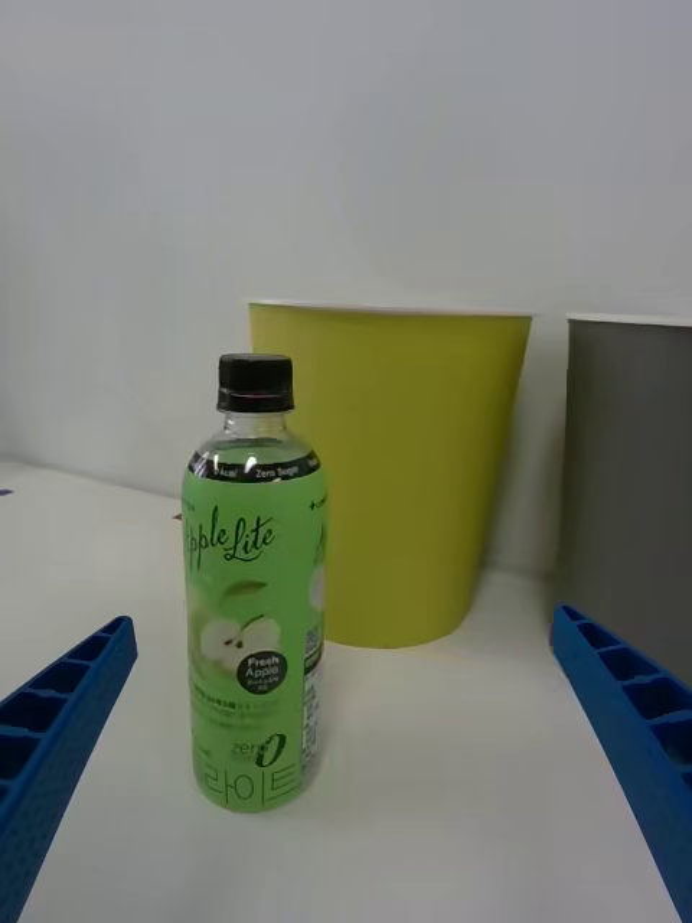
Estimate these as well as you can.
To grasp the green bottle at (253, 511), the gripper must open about 5.8cm.
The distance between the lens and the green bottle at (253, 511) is 21.8cm.
